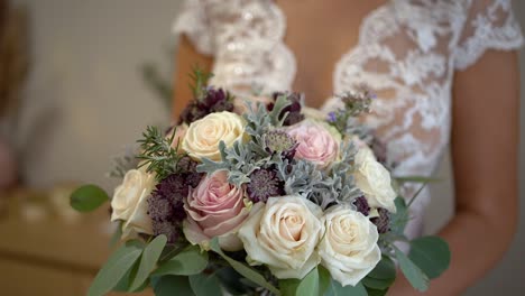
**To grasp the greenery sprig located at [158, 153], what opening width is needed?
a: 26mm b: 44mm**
b: 44mm

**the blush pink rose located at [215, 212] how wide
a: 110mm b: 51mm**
b: 51mm

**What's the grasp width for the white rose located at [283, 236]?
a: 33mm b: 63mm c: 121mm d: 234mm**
b: 63mm

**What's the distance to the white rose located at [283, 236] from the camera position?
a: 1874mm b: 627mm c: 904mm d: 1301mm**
b: 627mm

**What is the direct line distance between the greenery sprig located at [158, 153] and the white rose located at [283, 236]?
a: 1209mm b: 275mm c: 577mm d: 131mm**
d: 131mm

